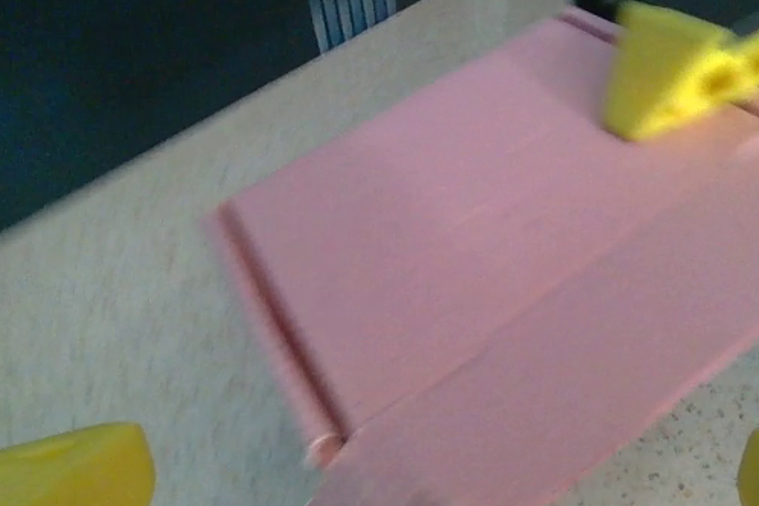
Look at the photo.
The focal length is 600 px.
Query: What's the horizontal offset of the pink paper box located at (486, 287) from the tool tip in this view?
Result: Right: 1.1 centimeters.
Query: After a 3 centimeters push forward along its pointing axis, is the end effector still shy of the pink paper box?
Result: Yes.
